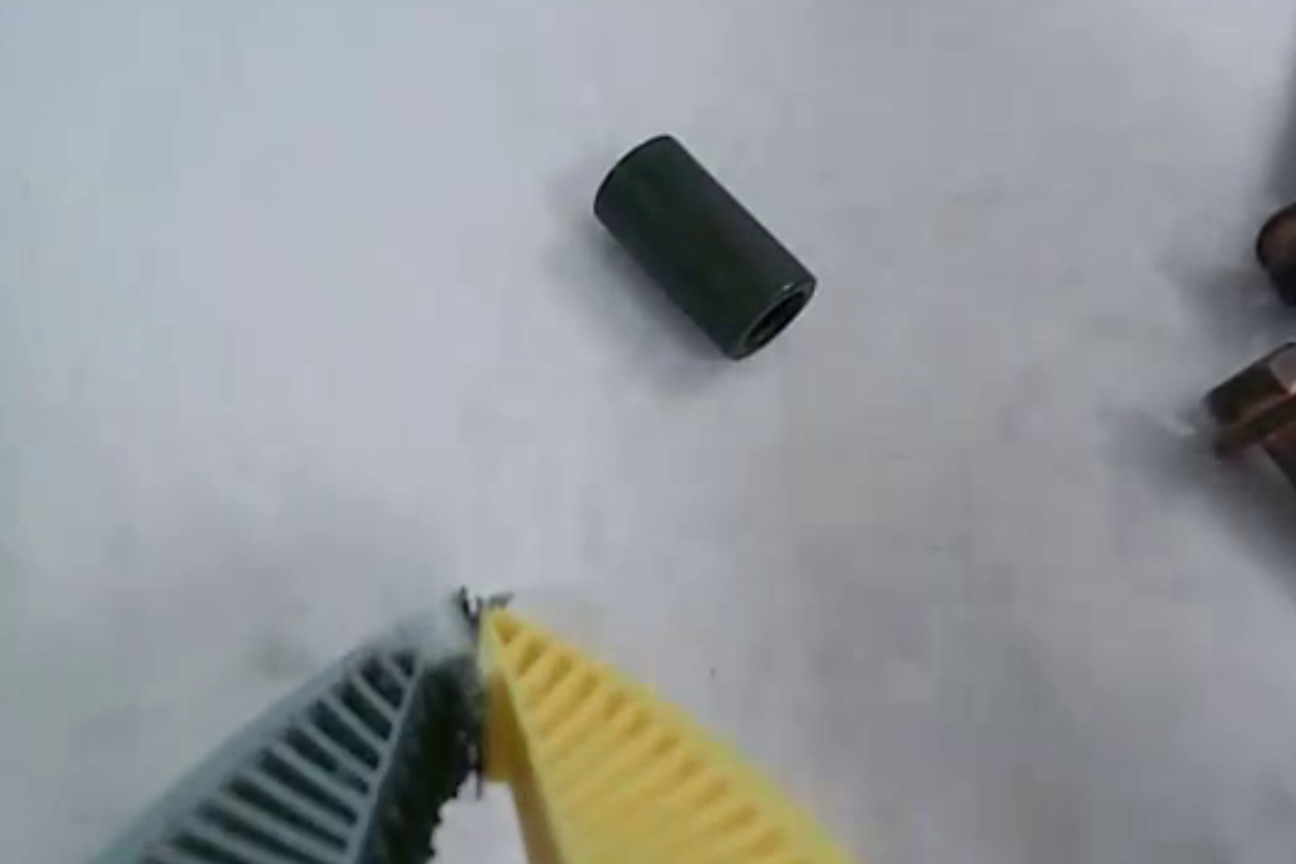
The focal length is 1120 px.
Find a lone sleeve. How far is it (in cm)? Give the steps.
Pixel: (706, 252)
Endpoints: (616, 162), (783, 329)
Apparent size = sqrt((783 - 616)^2 + (329 - 162)^2) = 236 px
Physical size: about 3.9 cm
Depth = focal length * physical size / apparent size = 1120 * 3.9 / 236 = 18.5 cm
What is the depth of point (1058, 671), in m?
0.17
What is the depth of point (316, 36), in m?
0.22
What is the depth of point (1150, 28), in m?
0.22
